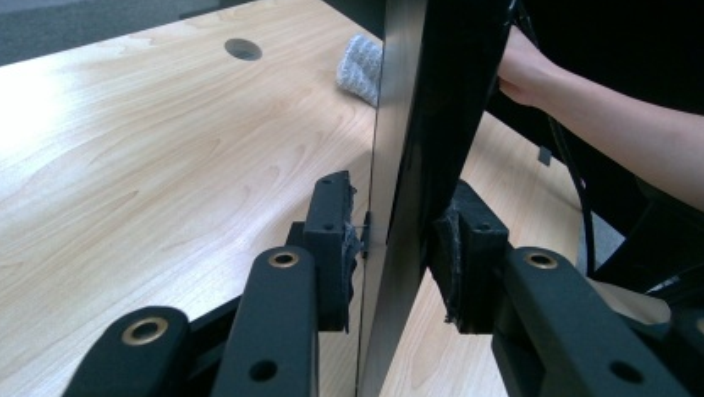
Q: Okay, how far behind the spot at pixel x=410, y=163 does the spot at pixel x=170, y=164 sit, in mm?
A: Around 260 mm.
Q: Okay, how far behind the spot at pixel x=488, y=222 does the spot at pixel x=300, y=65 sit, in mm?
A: Around 431 mm.
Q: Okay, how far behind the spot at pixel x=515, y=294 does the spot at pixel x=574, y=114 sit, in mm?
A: Around 369 mm.
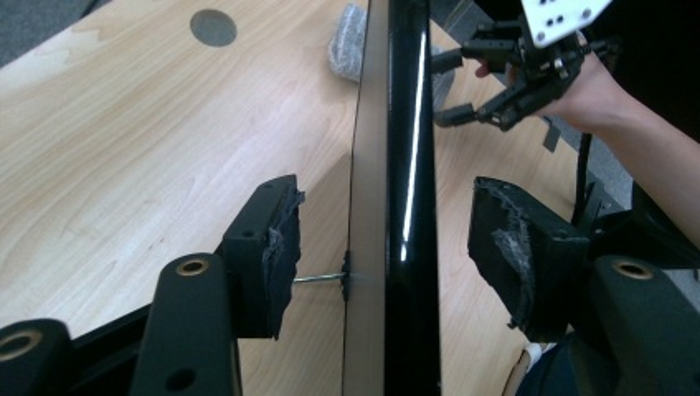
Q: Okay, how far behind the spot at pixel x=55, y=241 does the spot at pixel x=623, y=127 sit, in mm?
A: Around 59 mm.
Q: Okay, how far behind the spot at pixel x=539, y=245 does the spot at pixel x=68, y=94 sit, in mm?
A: Around 254 mm.
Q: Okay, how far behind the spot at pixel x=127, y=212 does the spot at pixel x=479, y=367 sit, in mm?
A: Around 78 mm.
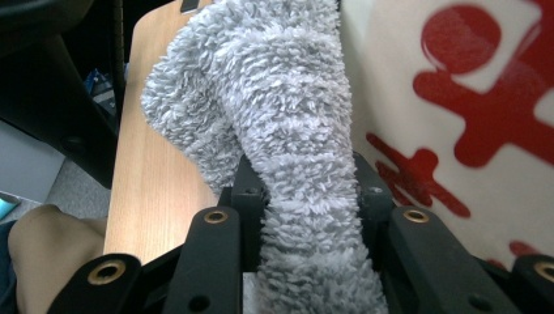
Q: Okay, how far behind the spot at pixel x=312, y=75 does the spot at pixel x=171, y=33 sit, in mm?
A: Around 213 mm.
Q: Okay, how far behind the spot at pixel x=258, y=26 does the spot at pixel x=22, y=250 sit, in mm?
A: Around 101 mm.
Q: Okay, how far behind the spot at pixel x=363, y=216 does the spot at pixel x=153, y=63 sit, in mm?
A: Around 205 mm.
